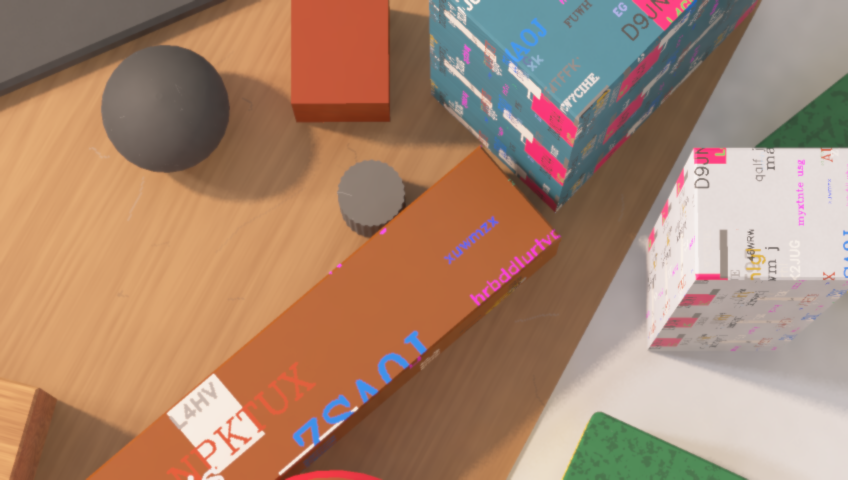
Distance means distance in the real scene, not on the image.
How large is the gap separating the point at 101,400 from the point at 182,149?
0.091 meters

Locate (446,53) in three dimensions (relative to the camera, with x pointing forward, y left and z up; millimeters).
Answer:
(858, -7, 58)

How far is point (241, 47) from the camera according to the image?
0.951 m

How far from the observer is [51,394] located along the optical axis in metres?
0.934

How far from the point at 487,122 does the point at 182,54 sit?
4.10 inches

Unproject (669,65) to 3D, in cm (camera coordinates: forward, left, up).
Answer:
(86.3, -7.6, 5.4)

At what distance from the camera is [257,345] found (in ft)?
2.943

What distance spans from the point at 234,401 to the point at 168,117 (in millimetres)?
95

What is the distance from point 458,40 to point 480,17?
43 mm

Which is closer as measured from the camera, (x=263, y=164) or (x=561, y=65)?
(x=561, y=65)

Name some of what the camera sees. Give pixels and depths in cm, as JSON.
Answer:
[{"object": "ball", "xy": [165, 108], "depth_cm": 90.5}, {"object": "cap", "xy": [370, 196], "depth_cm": 91.6}]

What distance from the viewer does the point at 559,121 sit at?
2.628 ft

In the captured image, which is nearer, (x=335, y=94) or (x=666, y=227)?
(x=666, y=227)

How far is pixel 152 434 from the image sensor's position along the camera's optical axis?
2.930 feet

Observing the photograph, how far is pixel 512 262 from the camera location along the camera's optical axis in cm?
90.0

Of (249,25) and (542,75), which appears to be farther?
(249,25)

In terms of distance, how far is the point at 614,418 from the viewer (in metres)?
0.900

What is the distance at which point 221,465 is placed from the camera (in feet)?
2.924
